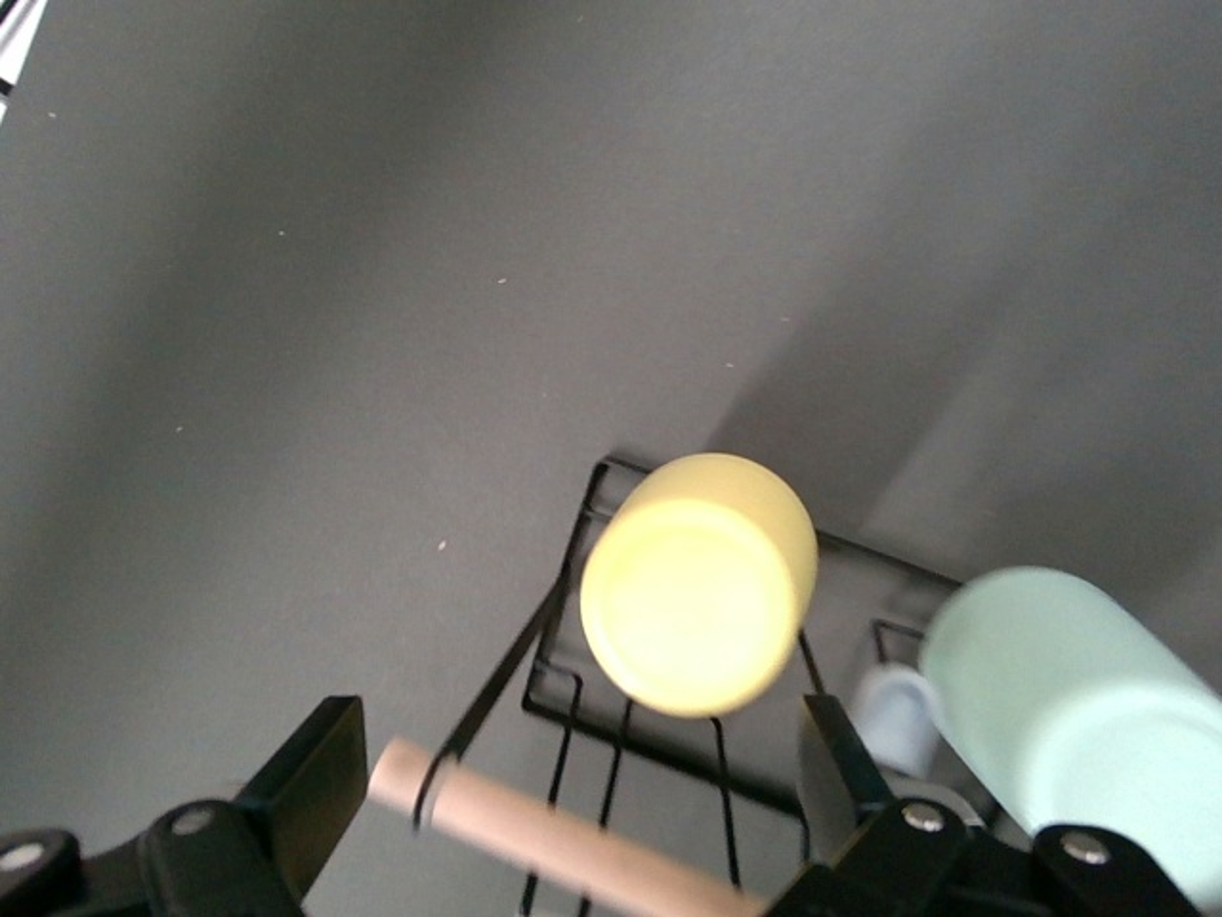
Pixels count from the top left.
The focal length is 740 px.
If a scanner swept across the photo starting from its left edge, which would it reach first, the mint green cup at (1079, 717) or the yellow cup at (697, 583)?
the yellow cup
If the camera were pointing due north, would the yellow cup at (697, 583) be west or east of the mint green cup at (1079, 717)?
west
